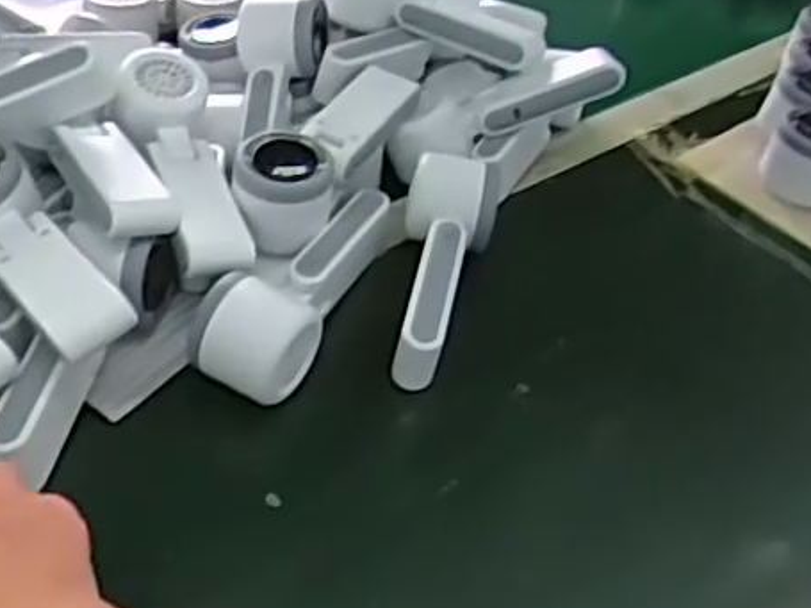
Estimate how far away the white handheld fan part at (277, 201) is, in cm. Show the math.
Edge pixels: (283, 131), (283, 256)
True size ≈ 7.3 cm
Size in the image = 256 − 131 = 125 px
Focal length ≈ 1050 px
Depth = focal length × true size ÷ size in the image = 1050 × 7.3 ÷ 125 = 61.3 cm
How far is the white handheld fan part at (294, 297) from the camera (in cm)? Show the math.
Edge pixels: (370, 189), (234, 391)
True size ≈ 14.1 cm
Size in the image = √((370 − 234)² + (391 − 189)²) = 244 px
Depth = focal length × true size ÷ size in the image = 1050 × 14.1 ÷ 244 = 60.7 cm
